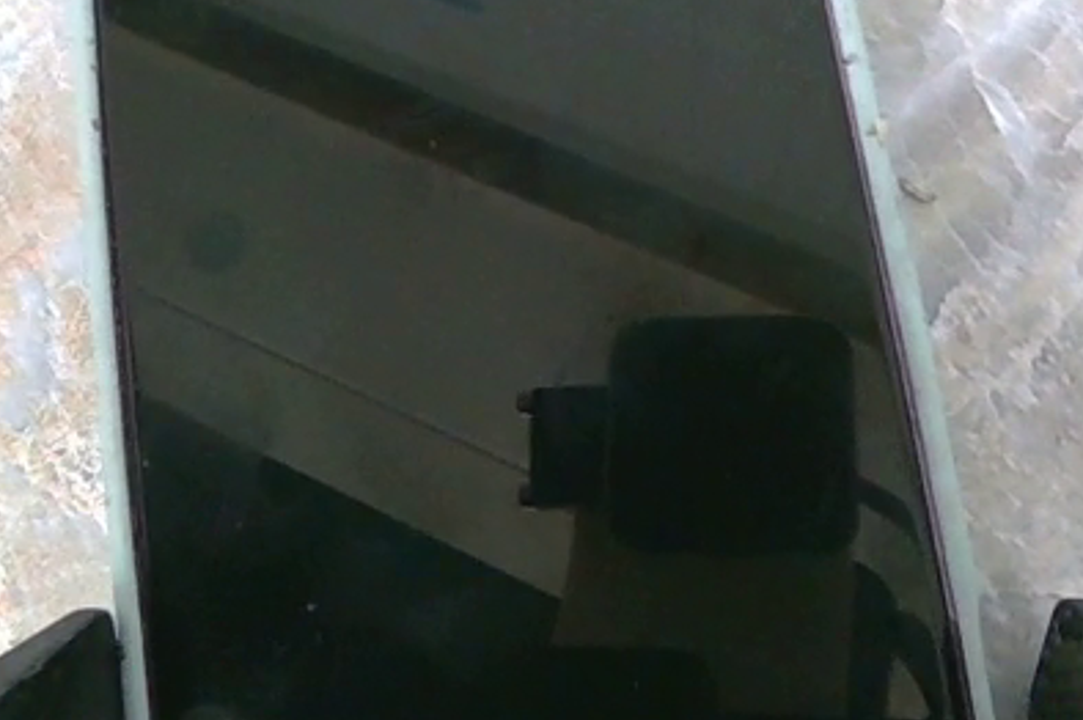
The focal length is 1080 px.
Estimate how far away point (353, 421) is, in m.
0.096
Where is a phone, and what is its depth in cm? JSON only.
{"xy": [509, 300], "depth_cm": 9.6}
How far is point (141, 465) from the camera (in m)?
0.097
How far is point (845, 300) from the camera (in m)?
0.093
